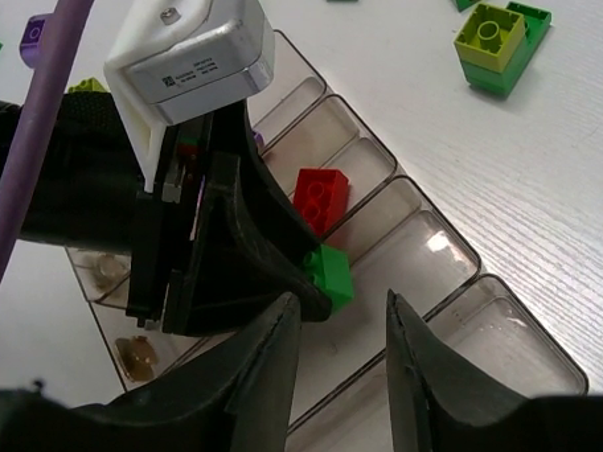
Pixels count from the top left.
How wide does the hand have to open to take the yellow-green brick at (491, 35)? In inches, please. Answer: 1.4 in
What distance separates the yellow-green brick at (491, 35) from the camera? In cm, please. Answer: 33.1 cm
